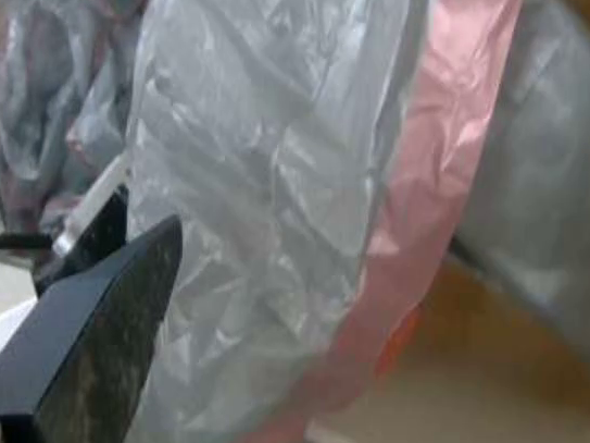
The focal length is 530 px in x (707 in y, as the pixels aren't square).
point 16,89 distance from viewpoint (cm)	94.4
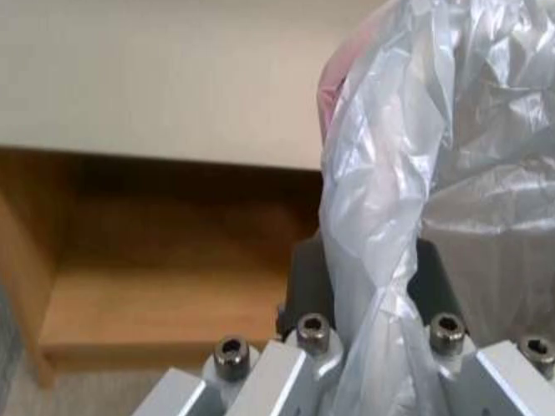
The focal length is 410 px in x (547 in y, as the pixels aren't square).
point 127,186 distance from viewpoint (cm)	62.7
